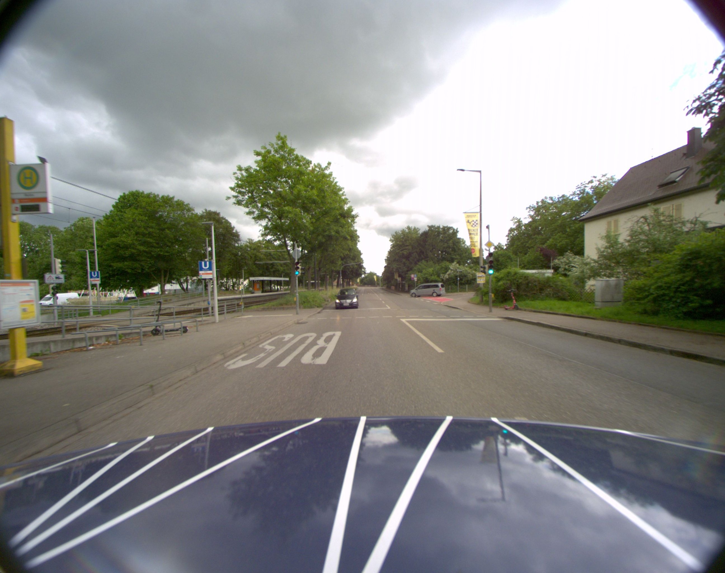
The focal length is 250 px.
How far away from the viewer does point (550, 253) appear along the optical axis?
41922 mm

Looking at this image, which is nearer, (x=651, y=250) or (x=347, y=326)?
(x=347, y=326)

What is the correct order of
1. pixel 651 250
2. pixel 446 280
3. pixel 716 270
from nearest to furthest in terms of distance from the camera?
1. pixel 716 270
2. pixel 651 250
3. pixel 446 280

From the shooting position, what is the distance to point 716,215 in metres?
15.4

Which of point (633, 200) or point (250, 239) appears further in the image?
point (250, 239)

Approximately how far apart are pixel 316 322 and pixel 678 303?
13419mm

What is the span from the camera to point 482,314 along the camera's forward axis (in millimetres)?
15024

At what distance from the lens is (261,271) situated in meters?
50.5

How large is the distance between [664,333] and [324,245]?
59.5 ft

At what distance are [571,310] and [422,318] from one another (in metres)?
7.13

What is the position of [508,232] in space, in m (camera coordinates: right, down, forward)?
(40.84, -16.05, 71.84)

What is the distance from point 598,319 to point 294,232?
18.3 meters

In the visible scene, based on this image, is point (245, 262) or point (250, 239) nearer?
point (245, 262)

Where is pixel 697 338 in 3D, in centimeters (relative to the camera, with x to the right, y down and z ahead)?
(905, 134, 691)

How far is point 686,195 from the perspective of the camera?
54.8 ft

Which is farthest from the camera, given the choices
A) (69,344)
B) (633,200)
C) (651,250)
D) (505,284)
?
(633,200)

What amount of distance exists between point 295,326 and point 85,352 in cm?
661

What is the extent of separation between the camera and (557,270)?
42.0 metres

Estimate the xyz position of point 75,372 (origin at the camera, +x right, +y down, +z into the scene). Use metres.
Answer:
(-6.12, 1.75, 5.39)

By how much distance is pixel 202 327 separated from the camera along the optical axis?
12.4 metres

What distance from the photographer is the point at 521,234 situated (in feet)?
220

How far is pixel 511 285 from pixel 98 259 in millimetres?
35912

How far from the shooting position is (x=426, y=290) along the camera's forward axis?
36795 millimetres
